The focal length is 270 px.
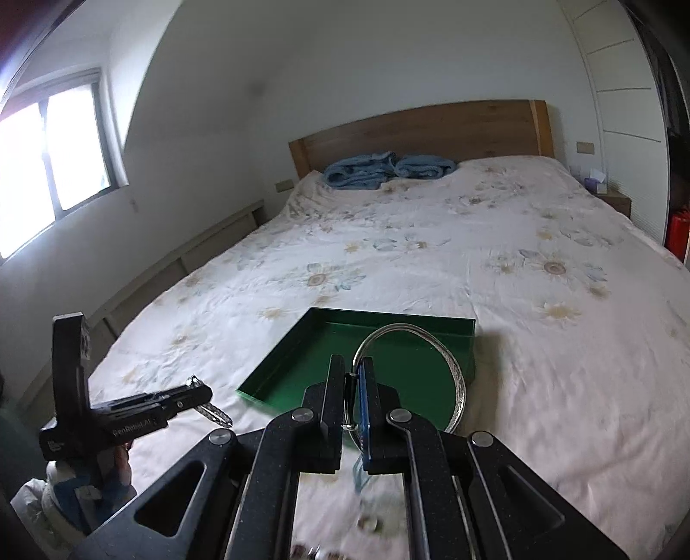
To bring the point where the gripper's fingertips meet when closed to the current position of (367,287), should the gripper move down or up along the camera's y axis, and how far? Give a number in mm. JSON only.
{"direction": "up", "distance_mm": 49}

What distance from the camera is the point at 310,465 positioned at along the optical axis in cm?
6.6

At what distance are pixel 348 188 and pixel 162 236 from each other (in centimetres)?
116.4

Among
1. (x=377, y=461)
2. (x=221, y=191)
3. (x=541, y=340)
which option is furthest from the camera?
(x=221, y=191)

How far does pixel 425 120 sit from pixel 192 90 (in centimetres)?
170.7

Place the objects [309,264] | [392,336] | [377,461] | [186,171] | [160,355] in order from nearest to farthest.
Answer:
[377,461] < [392,336] < [160,355] < [309,264] < [186,171]

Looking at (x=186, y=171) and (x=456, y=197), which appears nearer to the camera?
(x=456, y=197)

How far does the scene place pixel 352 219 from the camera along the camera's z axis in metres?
1.09

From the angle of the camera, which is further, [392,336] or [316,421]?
[392,336]

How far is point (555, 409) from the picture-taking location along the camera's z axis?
0.721ft

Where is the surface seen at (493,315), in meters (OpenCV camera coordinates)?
(0.233, 0.035, 0.391)

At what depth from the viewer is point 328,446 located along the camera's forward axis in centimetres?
7.0

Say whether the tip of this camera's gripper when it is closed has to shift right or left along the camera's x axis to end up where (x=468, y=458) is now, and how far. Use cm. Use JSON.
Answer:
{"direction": "right", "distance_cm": 3.3}

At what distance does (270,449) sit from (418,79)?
6.385 feet

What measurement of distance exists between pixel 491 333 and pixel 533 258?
0.27 meters

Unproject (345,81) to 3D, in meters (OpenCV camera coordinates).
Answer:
(-0.038, -1.483, 1.420)

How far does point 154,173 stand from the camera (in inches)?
45.85

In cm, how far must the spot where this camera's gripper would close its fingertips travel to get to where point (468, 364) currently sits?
25.0

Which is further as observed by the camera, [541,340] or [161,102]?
[161,102]

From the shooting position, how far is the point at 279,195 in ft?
6.86

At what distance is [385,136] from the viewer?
5.027 feet

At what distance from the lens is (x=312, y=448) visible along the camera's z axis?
0.225 feet

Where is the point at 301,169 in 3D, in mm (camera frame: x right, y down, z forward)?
(-373, -935, 1837)

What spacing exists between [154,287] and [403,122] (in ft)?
6.08

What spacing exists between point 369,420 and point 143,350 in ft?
2.60

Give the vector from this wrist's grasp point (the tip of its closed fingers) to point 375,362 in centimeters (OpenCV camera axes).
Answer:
(3.6, 6.5, 25.7)

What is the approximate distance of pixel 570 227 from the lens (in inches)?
22.08
